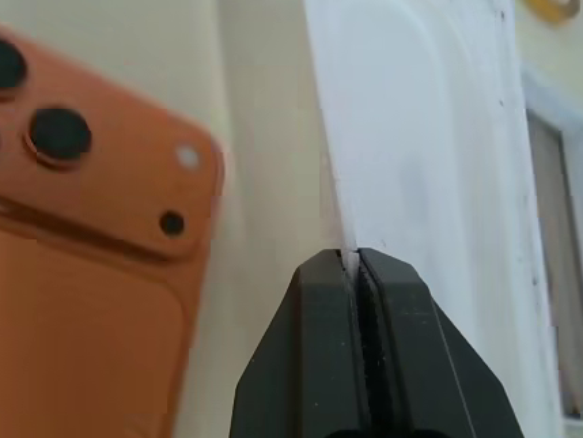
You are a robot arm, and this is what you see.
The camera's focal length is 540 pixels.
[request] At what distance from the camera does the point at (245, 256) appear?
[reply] 16.4 centimetres
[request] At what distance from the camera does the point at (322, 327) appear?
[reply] 7.0 centimetres
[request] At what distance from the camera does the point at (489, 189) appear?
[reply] 15.9 centimetres
